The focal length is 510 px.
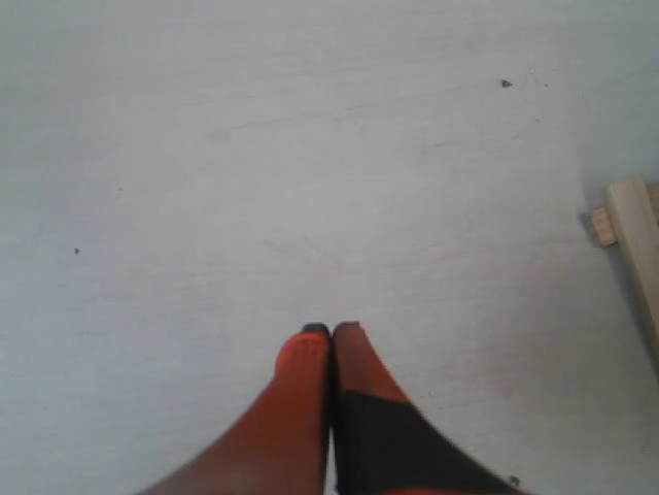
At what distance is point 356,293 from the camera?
0.238 meters

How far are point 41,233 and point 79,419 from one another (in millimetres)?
83

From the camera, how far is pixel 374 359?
9.7cm

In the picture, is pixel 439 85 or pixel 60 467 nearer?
pixel 60 467

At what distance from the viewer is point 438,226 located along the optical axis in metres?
0.247

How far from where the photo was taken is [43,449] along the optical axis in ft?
0.703

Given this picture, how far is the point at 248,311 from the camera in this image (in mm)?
232

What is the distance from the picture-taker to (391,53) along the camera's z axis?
26.3cm

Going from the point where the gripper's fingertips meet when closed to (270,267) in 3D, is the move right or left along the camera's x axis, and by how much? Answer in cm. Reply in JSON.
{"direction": "left", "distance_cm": 2.9}

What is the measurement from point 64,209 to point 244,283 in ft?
0.290

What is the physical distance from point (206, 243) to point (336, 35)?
0.409 ft

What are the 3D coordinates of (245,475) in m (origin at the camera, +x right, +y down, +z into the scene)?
(-0.010, 0.030, 0.062)

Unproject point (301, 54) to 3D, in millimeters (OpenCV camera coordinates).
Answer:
(-13, -86, 258)

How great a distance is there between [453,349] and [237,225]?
4.58 inches

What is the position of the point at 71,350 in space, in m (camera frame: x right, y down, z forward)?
(-0.111, 0.055, 0.222)

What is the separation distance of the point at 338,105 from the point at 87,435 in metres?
0.187

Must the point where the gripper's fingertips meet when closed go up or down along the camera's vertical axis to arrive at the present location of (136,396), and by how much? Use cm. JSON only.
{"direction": "down", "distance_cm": 4.2}

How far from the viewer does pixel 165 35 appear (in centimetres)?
25.3

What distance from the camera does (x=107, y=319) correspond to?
8.90 inches

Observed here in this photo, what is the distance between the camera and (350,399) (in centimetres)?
8.3

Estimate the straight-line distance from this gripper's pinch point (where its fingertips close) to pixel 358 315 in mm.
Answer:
118

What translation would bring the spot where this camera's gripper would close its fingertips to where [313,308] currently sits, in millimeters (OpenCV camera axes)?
(-8, 7, 115)

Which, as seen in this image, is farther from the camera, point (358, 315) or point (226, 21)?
point (226, 21)

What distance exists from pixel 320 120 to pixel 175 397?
0.476 ft

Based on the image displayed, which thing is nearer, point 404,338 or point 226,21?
point 404,338
